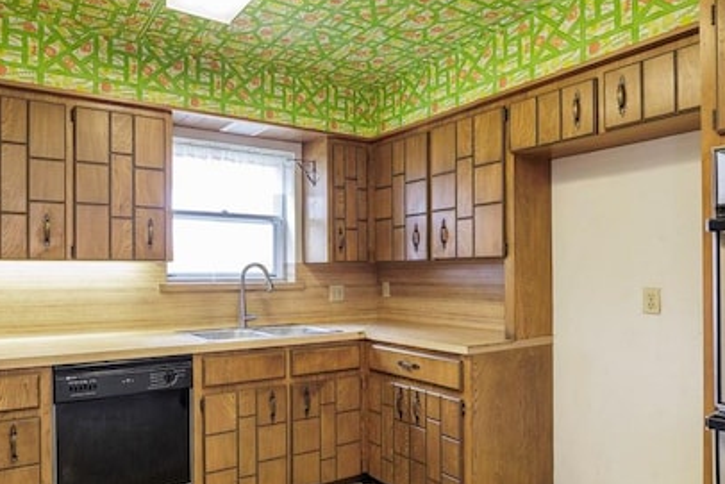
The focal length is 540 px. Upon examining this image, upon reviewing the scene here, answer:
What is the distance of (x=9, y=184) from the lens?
8.20 feet

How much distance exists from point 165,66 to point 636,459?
3226 mm

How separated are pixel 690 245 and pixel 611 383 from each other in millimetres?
763

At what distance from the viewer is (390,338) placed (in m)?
3.02

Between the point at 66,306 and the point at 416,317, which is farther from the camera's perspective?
the point at 416,317

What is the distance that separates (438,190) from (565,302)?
0.95 meters

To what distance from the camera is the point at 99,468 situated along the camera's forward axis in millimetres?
2329

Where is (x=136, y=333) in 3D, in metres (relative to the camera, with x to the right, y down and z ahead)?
(-1.33, 0.53, 3.03)

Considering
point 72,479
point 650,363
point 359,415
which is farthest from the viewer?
point 359,415

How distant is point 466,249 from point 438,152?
629mm

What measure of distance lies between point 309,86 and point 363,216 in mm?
944

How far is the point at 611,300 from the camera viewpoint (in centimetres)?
285

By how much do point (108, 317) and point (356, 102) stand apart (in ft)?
7.18

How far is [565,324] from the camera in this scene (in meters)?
3.02

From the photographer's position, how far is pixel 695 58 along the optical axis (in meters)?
2.27

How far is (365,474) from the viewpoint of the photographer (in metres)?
3.25

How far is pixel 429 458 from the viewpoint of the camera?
2.82m

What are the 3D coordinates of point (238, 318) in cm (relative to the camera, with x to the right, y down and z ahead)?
(-81, 50, 342)

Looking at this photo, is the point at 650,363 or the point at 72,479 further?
the point at 650,363

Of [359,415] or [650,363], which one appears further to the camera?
[359,415]

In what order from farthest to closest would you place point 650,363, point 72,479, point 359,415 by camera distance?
point 359,415 > point 650,363 > point 72,479

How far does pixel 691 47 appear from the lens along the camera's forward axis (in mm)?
2285

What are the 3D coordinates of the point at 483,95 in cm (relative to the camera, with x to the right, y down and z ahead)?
(65, -80, 313)
